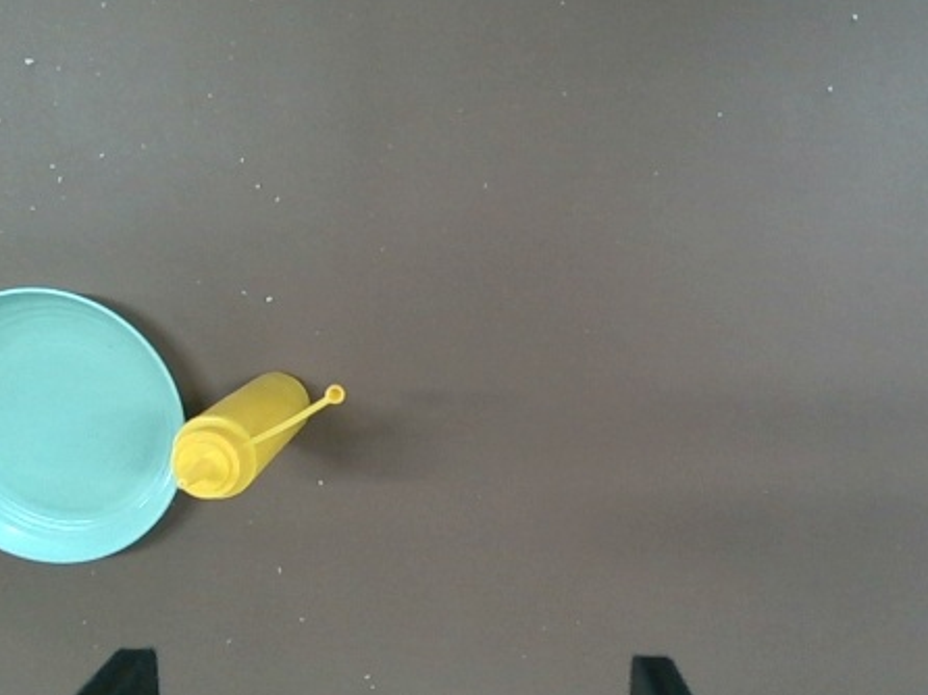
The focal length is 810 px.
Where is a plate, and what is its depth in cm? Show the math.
Location: (44, 406)
Edge pixels: (26, 559), (61, 293)
Span in the image = √((61 − 26)² + (559 − 293)²) = 268 px
Physical span ≈ 19.6 cm
Depth = focal length × physical span ÷ span in the image = 810 × 19.6 ÷ 268 = 59.2 cm
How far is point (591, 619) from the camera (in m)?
0.596
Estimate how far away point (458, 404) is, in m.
0.570
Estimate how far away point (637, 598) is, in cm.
59.1
